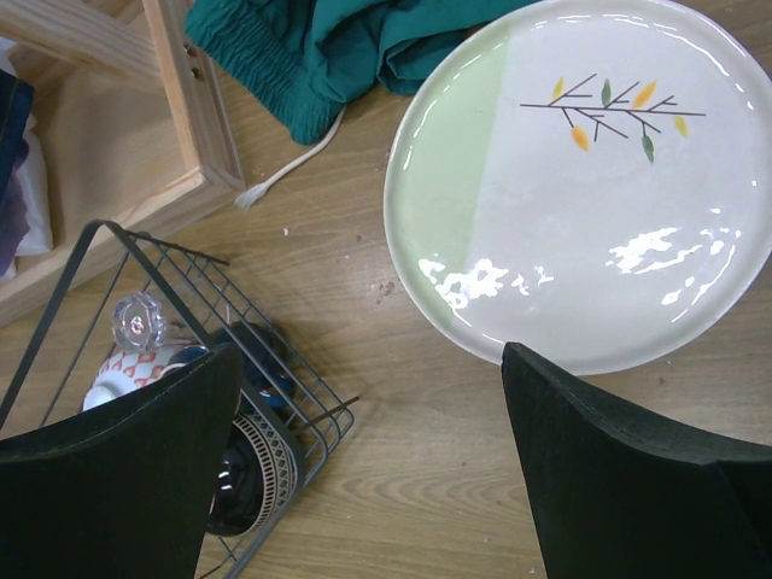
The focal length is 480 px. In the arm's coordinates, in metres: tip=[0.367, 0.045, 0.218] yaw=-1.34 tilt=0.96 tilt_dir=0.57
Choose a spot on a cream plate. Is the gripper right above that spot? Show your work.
Cream plate: pixel (577, 210)
Where the gripper would land: (488, 325)
Gap right in the picture ≈ 0.051 m
Gap up in the picture ≈ 0.065 m
Picture right, in the arm's axes = (cos(yaw), sin(yaw)) = (cos(-1.34), sin(-1.34)) = (0.229, -0.973)
Picture up, in the arm's axes = (-sin(yaw), cos(yaw)) = (0.973, 0.229)
Move = gap right × picture right + gap up × picture up = 0.051 × (0.229, -0.973) + 0.065 × (0.973, 0.229) = (0.075, -0.035) m
Target = tip + move = (0.367, 0.045) + (0.075, -0.035) = (0.442, 0.010) m
Distance to move = √(0.075² + (-0.035)²) = 0.083 m
Lined up (within 0.02 m)? 0.083 ≥ 0.02, so no
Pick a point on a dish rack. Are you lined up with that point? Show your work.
Dish rack: pixel (291, 449)
Where the gripper would land: (488, 325)
Gap right in the picture ≈ -0.097 m
Gap up in the picture ≈ -0.067 m
Picture right, in the arm's axes = (cos(yaw), sin(yaw)) = (cos(-1.34), sin(-1.34)) = (0.229, -0.973)
Picture up, in the arm's axes = (-sin(yaw), cos(yaw)) = (0.973, 0.229)
Move = gap right × picture right + gap up × picture up = -0.097 × (0.229, -0.973) + (-0.067) × (0.973, 0.229) = (-0.087, 0.079) m
Target = tip + move = (0.367, 0.045) + (-0.087, 0.079) = (0.280, 0.124) m
Distance to move = √((-0.087)² + 0.079²) = 0.118 m
Lined up (within 0.02 m)? 0.118 ≥ 0.02, so no
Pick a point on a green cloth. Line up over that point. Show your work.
Green cloth: pixel (293, 57)
Where the gripper would land: (488, 325)
Gap right in the picture ≈ -0.163 m
Gap up in the picture ≈ 0.215 m
Picture right, in the arm's axes = (cos(yaw), sin(yaw)) = (cos(-1.34), sin(-1.34)) = (0.229, -0.973)
Picture up, in the arm's axes = (-sin(yaw), cos(yaw)) = (0.973, 0.229)
Move = gap right × picture right + gap up × picture up = -0.163 × (0.229, -0.973) + 0.215 × (0.973, 0.229) = (0.172, 0.208) m
Target = tip + move = (0.367, 0.045) + (0.172, 0.208) = (0.539, 0.253) m
Distance to move = √(0.172² + 0.208²) = 0.270 m
Lined up before moving (within 0.02 m)? 0.270 ≥ 0.02, so no
